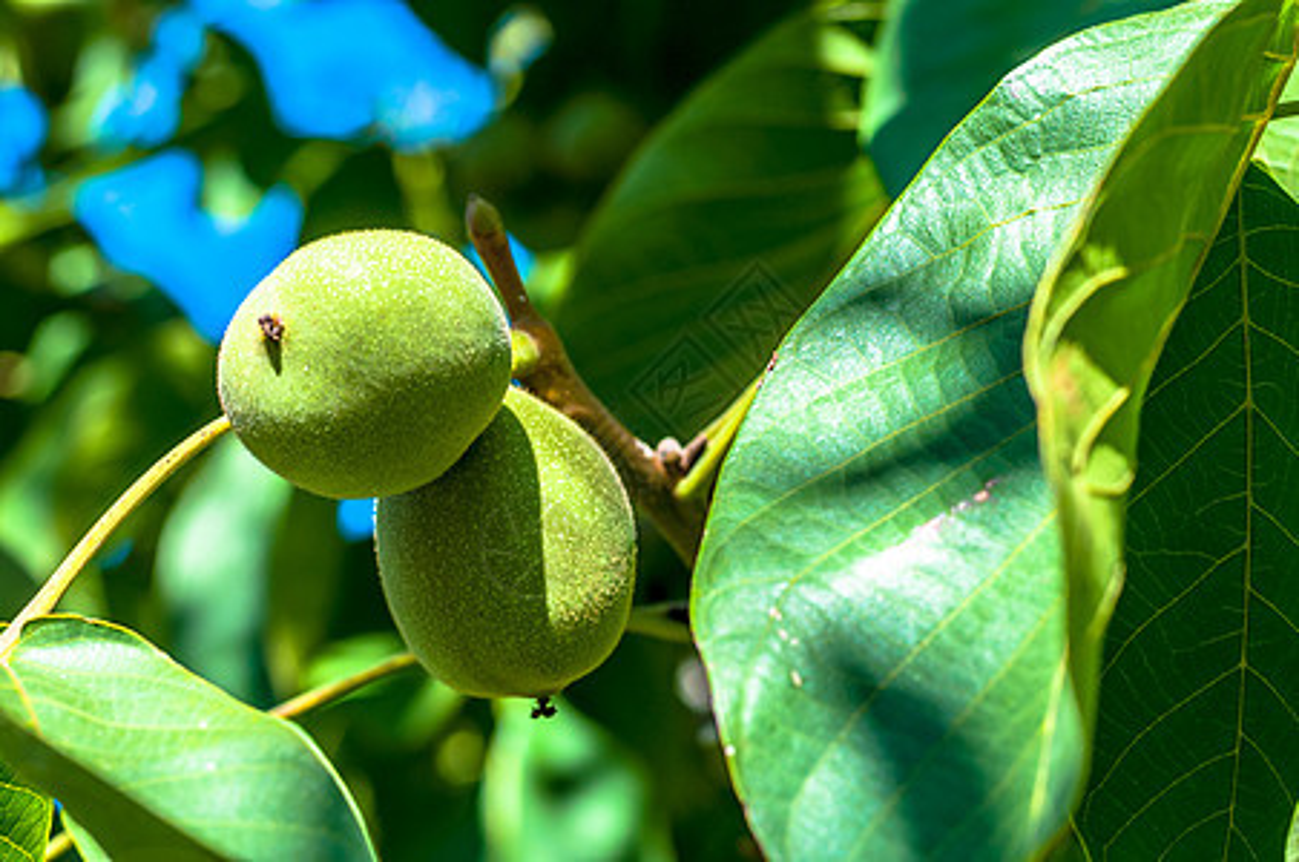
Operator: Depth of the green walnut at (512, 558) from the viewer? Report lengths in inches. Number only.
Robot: 12.3
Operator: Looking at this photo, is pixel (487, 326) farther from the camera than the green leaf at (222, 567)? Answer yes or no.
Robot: no
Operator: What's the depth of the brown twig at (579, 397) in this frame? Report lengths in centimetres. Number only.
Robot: 34.2
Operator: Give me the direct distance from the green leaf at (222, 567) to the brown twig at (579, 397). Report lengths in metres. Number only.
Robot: 0.193
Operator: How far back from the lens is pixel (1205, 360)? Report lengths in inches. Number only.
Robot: 12.1
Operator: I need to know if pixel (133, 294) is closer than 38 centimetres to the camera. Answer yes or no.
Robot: no
